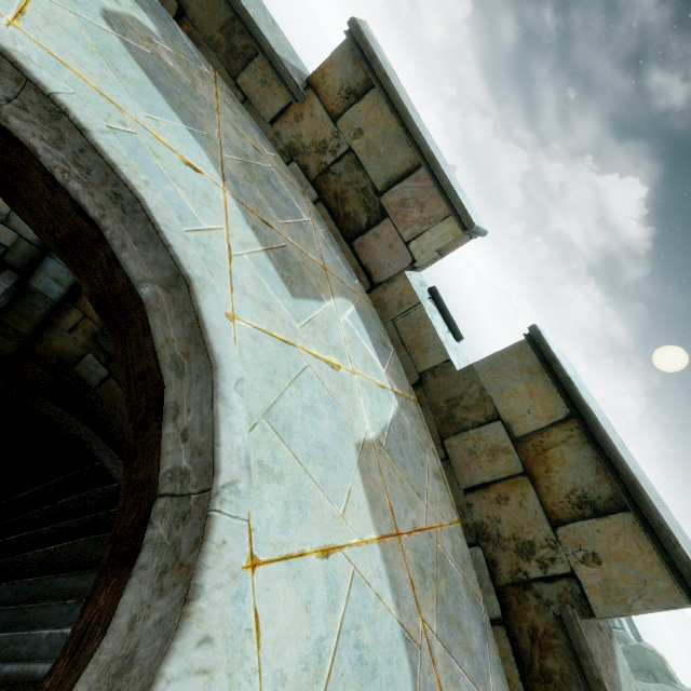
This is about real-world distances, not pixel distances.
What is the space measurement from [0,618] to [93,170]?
16.5 feet

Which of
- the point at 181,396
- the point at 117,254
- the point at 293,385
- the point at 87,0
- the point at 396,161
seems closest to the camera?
the point at 181,396

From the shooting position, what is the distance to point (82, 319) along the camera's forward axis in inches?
228

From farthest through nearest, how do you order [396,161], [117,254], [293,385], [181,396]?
[396,161]
[293,385]
[117,254]
[181,396]

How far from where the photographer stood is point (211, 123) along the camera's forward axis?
2990 mm

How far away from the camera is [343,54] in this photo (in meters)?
3.57

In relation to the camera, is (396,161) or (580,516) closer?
(580,516)

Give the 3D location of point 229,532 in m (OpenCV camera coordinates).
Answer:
(-0.42, 0.69, 1.26)

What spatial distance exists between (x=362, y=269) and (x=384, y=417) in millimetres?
2035

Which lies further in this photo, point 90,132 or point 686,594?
point 686,594

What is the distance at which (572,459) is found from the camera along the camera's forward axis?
9.58 ft

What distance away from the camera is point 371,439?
260cm

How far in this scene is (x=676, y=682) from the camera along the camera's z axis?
30281 mm

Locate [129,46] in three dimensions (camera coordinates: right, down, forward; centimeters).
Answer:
(-156, -215, 248)

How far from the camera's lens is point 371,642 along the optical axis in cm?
164

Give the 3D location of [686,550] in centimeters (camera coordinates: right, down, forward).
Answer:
(227, 136, 230)

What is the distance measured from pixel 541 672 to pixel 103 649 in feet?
9.45

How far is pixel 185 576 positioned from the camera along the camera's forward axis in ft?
3.80

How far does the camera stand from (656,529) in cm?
238

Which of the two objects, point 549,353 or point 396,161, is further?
point 396,161

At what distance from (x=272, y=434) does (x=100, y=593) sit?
2.85 feet

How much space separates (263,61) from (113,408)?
6.16m

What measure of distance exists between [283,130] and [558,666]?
5.43 m
